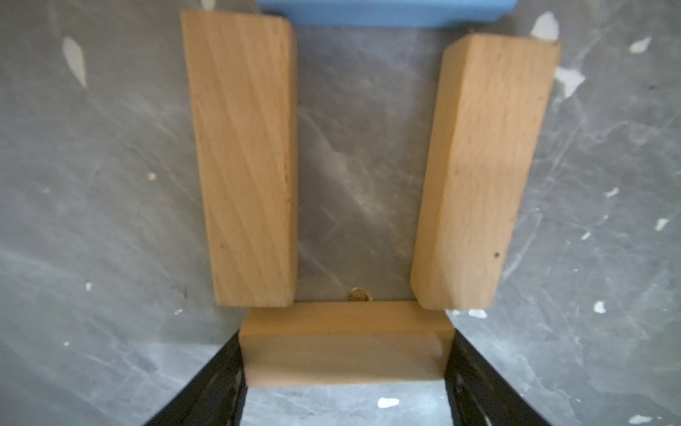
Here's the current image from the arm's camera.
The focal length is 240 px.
[request] Could you tell me how long the crosswise tan wooden block is in the real world (mm)? Just the number.
[reply] 73
